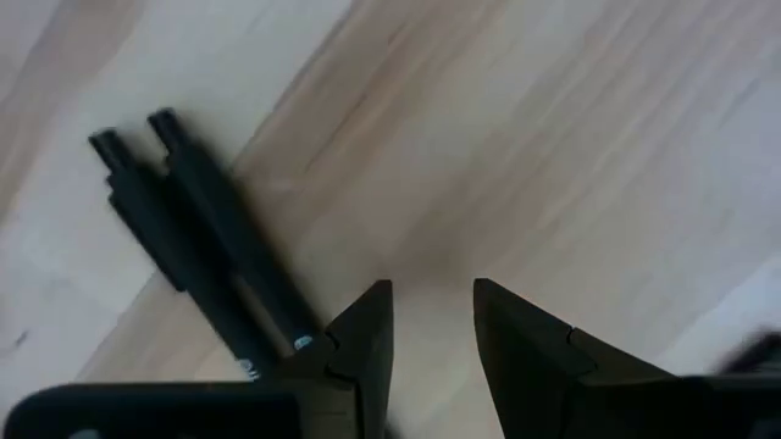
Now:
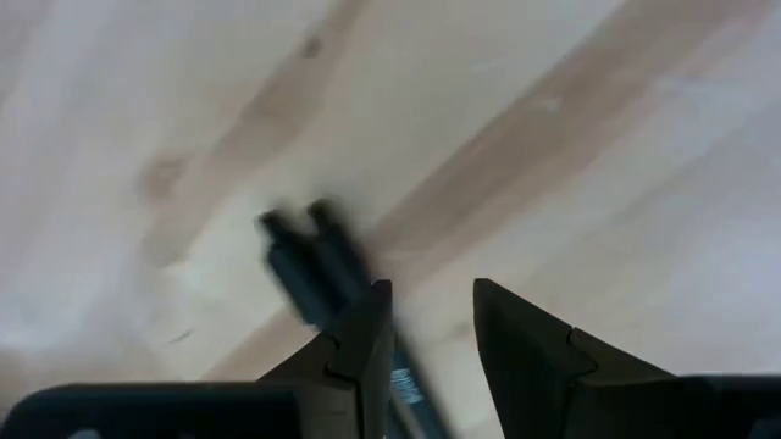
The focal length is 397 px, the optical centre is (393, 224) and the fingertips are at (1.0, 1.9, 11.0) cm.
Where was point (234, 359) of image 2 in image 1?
[101, 365]
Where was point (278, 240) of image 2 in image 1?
[119, 171]
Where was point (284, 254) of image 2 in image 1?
[138, 194]
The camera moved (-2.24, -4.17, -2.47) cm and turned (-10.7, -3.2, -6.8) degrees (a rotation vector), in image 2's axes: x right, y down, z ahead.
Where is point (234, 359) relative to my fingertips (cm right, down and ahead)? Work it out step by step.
Same point in image 1: (101, 365)
Lens distortion: small
With the camera's turn undone = (101, 365) rotated by (10.7, 3.2, 6.8) degrees = (135, 251)
Parallax in y = 251 - 359 = -108 px
Pixels from centre = 251 - 224 = 27 px
Depth = (focal length * move down - pixels from centre * move ahead) / parallax = (397 * (-4.17) - 27 * (-2.47)) / (-108) = (-1655.49 - (-66.69)) / (-108) = -1588.8 / (-108) = 14.7 cm
Right of the camera = (x - centre x) * depth / focal length = (234 - 393) * 14.7 / 397 = -5.9 cm
Down from the camera = (y - centre y) * depth / focal length = (359 - 224) * 14.7 / 397 = 5.0 cm
From the fingertips = (right, down, depth) - fingertips = (-5.9, 5.0, 14.7) - (1.0, 1.9, 11.0) = (-6.9, 3.1, 3.7) cm
Between the fingers? no
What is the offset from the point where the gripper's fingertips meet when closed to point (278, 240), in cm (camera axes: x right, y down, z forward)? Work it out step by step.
Same point in image 1: (119, 171)
Lens distortion: small
With the camera's turn undone = (119, 171) rotated by (10.7, 3.2, 6.8) degrees = (150, 64)
Parallax in y = 64 - 240 = -176 px
Pixels from centre = 64 - 224 = -160 px
Depth = (focal length * move down - pixels from centre * move ahead) / parallax = (397 * (-4.17) - (-160) * (-2.47)) / (-176) = (-1655.49 - 395.2) / (-176) = -2050.69 / (-176) = 11.7 cm
Right of the camera = (x - centre x) * depth / focal length = (278 - 393) * 11.7 / 397 = -3.4 cm
Down from the camera = (y - centre y) * depth / focal length = (240 - 224) * 11.7 / 397 = 0.5 cm
From the fingertips = (right, down, depth) - fingertips = (-3.4, 0.5, 11.7) - (1.0, 1.9, 11.0) = (-4.4, -1.4, 0.7) cm
Between the fingers? maybe
